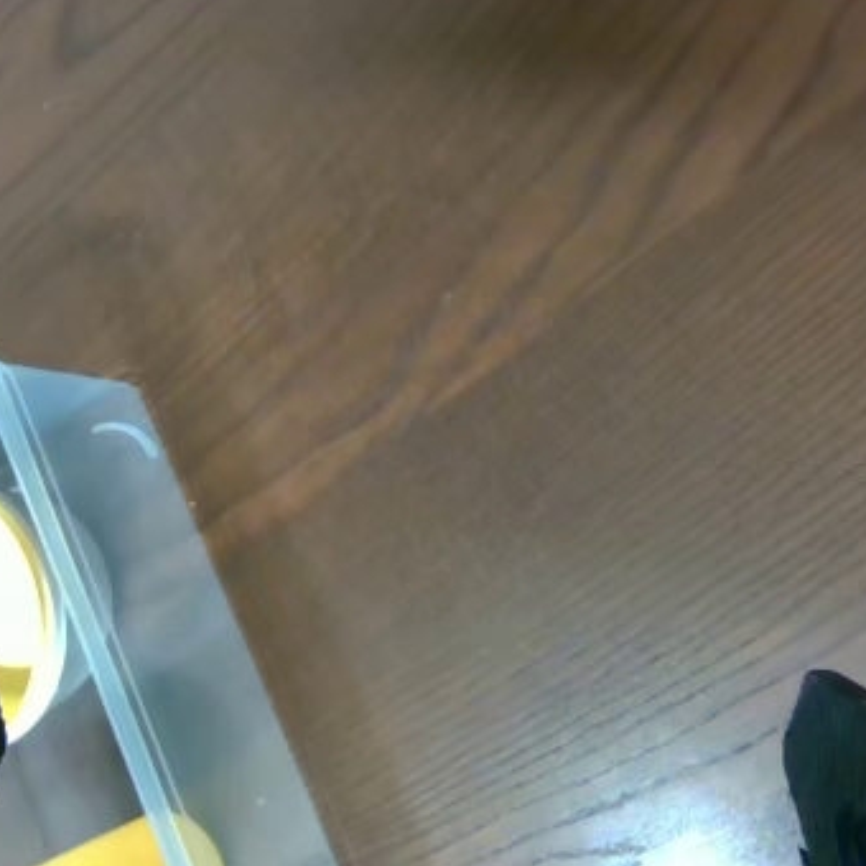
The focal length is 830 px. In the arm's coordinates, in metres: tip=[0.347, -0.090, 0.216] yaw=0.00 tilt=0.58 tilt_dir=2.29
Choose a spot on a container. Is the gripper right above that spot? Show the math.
Container: pixel (161, 775)
Spot straight below the gripper: (630, 523)
Gap right in the image ≈ -0.141 m
Gap up in the image ≈ -0.084 m
Image right, in the arm's axes = (cos(yaw), sin(yaw)) = (cos(0.00), sin(0.00)) = (1.000, 0.000)
Image up, in the arm's axes = (-sin(yaw), cos(yaw)) = (0.000, 1.000)
Move = gap right * image right + gap up * image up = -0.141 * (1.000, 0.000) + (-0.084) * (0.000, 1.000) = (-0.141, -0.084) m
Target = tip + move = (0.347, -0.090) + (-0.141, -0.084) = (0.206, -0.174) m
Distance to move = sqrt((-0.141)^2 + (-0.084)^2) = 0.164 m
Lined up (within 0.02 m)? 0.164 >= 0.02, so no
